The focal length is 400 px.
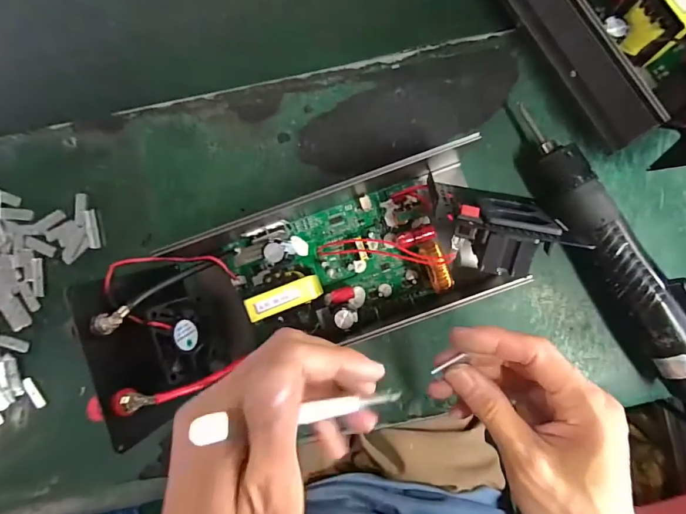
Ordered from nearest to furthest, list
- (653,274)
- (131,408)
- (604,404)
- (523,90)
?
(604,404) < (131,408) < (653,274) < (523,90)

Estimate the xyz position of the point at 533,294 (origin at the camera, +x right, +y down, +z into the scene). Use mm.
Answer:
(150, 29, 308)

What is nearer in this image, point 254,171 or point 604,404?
point 604,404

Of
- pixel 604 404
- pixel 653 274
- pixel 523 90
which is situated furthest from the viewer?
pixel 523 90

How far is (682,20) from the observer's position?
238 mm

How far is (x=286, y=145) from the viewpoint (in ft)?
1.04

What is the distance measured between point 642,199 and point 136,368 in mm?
379

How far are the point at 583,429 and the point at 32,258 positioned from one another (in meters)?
0.40

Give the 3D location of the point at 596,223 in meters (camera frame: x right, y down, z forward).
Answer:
(0.177, -0.024, 0.271)

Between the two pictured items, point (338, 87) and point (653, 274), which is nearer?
point (653, 274)

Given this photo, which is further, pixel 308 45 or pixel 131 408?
pixel 308 45

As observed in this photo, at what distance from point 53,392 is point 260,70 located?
0.31 m

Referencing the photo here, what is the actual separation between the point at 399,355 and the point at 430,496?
193mm

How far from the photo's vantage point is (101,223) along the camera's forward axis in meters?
0.33

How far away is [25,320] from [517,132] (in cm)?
41.2

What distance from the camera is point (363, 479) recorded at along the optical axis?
412 mm

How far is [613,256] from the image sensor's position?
26.8cm

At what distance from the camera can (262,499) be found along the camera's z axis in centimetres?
15.2

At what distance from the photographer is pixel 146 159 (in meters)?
0.32

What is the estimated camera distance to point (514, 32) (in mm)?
307

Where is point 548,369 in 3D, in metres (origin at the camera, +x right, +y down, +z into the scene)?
(0.108, 0.059, 0.205)

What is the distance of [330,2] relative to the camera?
32.7 cm

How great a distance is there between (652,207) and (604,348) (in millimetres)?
116
